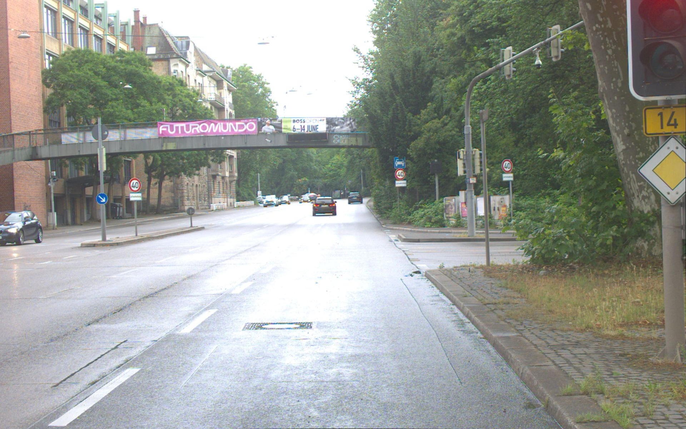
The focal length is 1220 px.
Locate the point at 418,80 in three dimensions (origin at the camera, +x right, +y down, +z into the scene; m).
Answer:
(4.12, -6.78, 64.44)

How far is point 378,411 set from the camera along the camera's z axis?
28.7 ft

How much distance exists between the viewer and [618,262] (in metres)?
21.8

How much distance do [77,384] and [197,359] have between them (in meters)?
1.67

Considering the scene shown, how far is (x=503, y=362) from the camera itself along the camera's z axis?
36.2ft

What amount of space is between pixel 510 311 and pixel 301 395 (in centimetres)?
579

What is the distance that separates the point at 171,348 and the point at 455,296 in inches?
274

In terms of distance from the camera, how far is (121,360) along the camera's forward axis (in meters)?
11.8

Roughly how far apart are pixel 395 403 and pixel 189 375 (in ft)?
7.39

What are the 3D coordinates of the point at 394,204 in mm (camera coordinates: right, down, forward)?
(3065, -319, 70195)

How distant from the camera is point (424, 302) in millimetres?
17622

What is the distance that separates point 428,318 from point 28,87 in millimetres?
67686

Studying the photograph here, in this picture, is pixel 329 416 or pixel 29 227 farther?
pixel 29 227

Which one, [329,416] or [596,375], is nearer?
[329,416]

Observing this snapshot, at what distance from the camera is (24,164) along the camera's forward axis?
78074 mm

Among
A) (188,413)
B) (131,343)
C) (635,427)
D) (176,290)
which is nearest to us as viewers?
(635,427)

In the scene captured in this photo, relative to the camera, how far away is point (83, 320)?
16.0 metres

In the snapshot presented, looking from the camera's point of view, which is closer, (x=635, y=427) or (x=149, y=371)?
(x=635, y=427)

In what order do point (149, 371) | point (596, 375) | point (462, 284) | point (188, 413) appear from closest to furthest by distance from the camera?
1. point (188, 413)
2. point (596, 375)
3. point (149, 371)
4. point (462, 284)

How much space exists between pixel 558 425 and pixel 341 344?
481cm

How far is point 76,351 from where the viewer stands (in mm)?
12626

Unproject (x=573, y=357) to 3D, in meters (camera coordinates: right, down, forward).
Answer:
(2.02, 1.27, 10.61)

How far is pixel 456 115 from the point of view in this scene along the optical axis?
198ft
